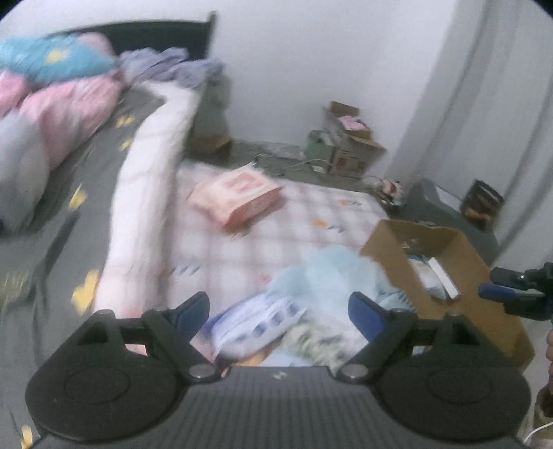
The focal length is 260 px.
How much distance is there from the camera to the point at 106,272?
0.272 metres

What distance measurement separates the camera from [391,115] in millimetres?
1527

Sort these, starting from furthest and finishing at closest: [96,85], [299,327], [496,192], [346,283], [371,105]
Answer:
1. [371,105]
2. [496,192]
3. [96,85]
4. [346,283]
5. [299,327]

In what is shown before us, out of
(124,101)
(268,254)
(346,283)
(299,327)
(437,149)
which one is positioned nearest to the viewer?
(299,327)

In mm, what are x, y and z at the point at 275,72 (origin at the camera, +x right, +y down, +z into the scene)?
(-46, -1157, 1562)

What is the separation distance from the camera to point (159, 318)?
8.6cm

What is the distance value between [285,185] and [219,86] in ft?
4.539

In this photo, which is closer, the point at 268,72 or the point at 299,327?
the point at 299,327

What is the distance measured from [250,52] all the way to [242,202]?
1.554 metres

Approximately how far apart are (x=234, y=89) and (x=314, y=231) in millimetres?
1544

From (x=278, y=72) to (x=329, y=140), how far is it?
2.056ft

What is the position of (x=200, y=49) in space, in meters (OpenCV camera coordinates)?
(-0.550, -1.252, 1.339)

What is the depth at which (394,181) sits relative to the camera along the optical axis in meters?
1.688

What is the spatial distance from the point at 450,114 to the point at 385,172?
64.7cm

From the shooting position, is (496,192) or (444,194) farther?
(444,194)

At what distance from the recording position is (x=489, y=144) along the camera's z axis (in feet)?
3.526

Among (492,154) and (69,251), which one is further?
(492,154)

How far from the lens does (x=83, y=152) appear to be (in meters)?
0.494

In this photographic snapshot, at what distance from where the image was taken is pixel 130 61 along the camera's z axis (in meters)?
1.179

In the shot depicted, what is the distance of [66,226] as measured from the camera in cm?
31.6

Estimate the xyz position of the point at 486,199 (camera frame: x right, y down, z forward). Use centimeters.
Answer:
(97.4, -17.1, 93.4)

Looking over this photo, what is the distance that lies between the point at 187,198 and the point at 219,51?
4.956ft

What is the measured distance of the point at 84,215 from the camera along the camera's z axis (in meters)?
0.350
